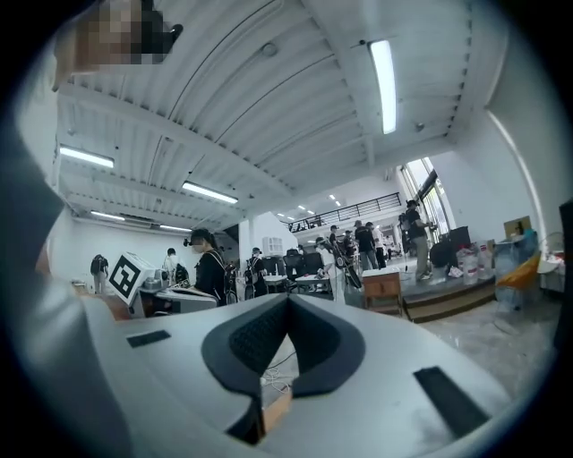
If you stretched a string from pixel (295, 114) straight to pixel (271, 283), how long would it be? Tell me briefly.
~3.29 metres

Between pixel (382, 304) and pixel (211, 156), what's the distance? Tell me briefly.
Approximately 3.77 metres.

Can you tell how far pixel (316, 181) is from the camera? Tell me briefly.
About 3.02 metres.

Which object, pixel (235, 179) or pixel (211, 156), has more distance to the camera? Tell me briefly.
The farther one is pixel (235, 179).

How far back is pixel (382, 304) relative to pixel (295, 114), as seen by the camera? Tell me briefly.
0.47 metres farther.

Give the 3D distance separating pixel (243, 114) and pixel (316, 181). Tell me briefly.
Best guess: 2.13 metres.

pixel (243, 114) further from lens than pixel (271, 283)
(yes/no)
No

